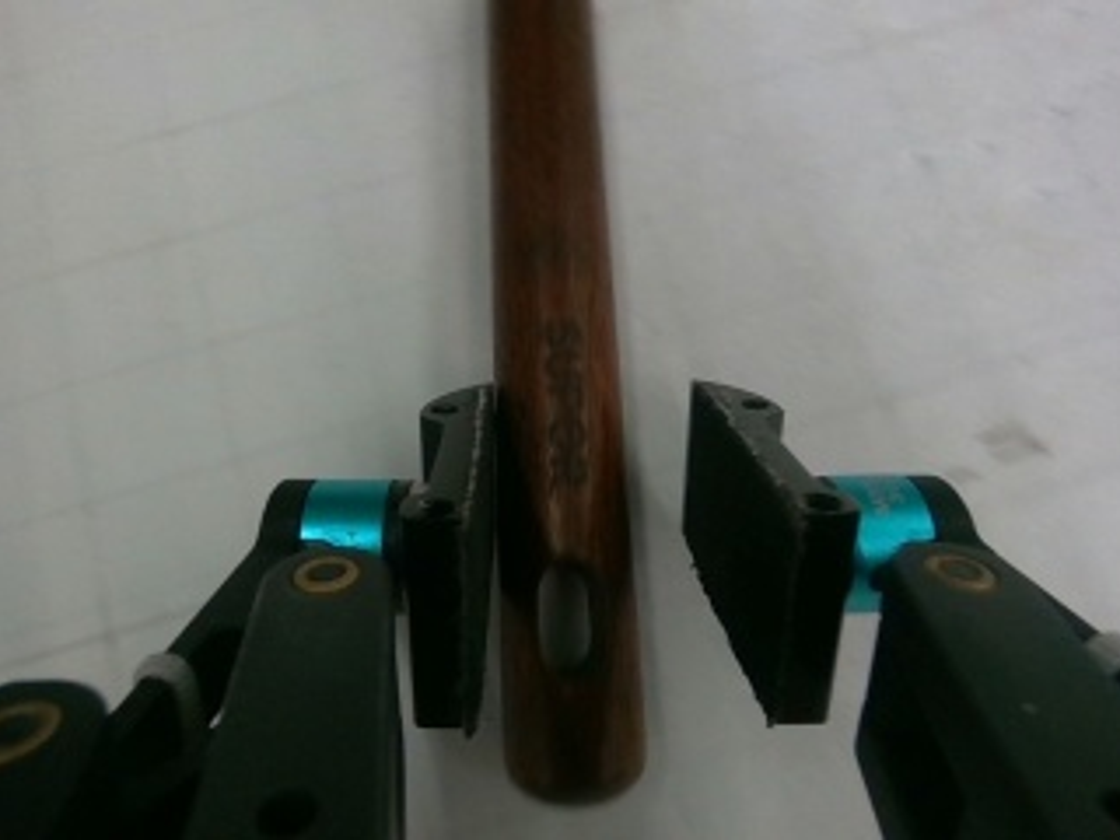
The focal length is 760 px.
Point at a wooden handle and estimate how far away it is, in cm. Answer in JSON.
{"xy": [572, 691], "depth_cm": 8.6}
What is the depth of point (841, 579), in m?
0.067
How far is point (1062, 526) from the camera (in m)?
0.109
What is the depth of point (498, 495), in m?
0.094
